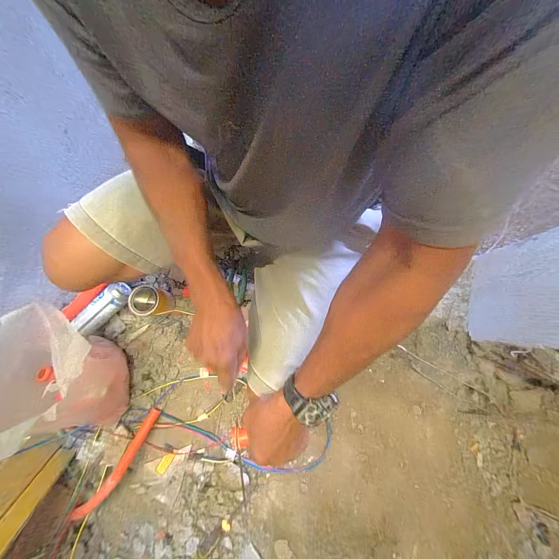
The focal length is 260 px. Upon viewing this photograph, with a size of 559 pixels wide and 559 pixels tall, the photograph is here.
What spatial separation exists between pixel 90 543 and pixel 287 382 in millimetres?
866

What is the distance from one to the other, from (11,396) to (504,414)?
1193 millimetres

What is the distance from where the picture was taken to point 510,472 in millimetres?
660

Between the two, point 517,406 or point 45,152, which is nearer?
point 45,152

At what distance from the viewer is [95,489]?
707mm

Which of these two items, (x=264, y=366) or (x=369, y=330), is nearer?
(x=369, y=330)

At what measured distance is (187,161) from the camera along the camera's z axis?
35.6 centimetres

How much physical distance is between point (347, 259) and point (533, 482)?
804 mm

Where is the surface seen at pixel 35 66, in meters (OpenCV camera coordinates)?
(-0.442, -0.386, 0.463)

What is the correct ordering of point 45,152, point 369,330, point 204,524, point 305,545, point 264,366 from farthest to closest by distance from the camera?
point 204,524, point 305,545, point 45,152, point 264,366, point 369,330

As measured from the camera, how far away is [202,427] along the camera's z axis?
72.3 cm

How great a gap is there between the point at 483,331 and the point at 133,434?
3.062 feet

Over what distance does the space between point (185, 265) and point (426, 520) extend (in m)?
0.801

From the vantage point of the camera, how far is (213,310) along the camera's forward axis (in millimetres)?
365

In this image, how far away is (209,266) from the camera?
0.374m

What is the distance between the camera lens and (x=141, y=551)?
2.281 ft

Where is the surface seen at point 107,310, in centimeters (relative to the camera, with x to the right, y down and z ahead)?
(-47.6, 8.6, 70.7)

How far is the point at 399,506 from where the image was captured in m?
0.609

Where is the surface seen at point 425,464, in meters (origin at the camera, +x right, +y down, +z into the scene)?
(0.361, 0.456, 0.632)

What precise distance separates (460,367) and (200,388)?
0.691 meters

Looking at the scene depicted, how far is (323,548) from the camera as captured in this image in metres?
0.613

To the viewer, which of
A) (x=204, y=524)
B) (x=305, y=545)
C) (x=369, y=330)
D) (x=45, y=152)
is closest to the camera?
(x=369, y=330)

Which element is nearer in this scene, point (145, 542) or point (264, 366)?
point (264, 366)
